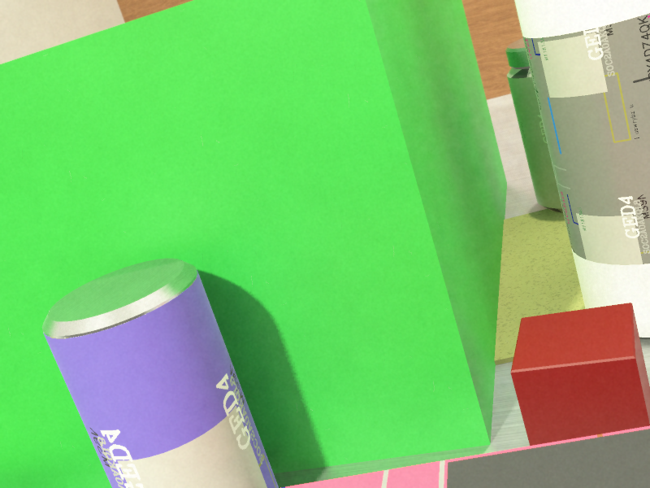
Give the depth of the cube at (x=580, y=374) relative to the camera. about 32.7 centimeters
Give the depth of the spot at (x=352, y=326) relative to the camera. about 37.0 centimeters
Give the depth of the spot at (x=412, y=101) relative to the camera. about 37.0 centimeters
